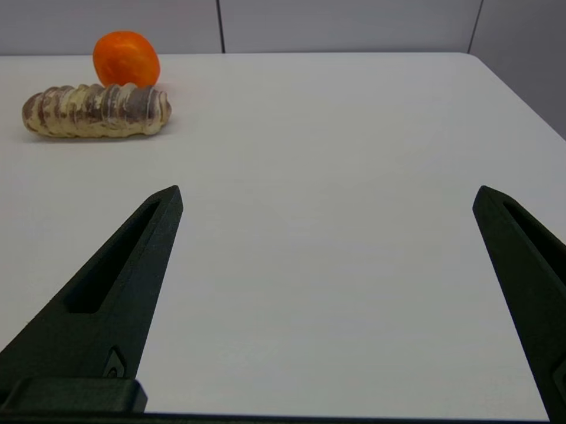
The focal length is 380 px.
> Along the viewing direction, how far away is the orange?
46.2cm
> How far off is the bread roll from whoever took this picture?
41.2cm
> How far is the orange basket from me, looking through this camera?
I don't see any orange basket in this image.
